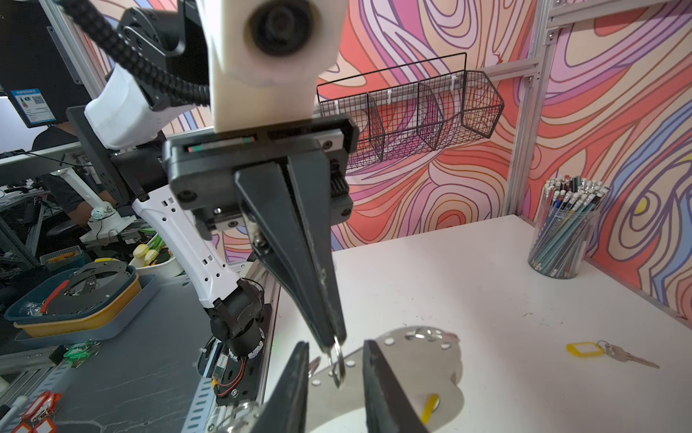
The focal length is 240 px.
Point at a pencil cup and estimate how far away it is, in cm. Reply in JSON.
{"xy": [563, 232], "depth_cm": 47.1}
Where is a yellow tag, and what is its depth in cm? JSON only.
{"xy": [587, 349], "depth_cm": 38.8}
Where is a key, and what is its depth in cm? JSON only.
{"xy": [616, 352], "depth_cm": 37.8}
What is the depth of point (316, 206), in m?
0.111
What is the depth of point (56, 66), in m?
0.584
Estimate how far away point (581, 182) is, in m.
0.477
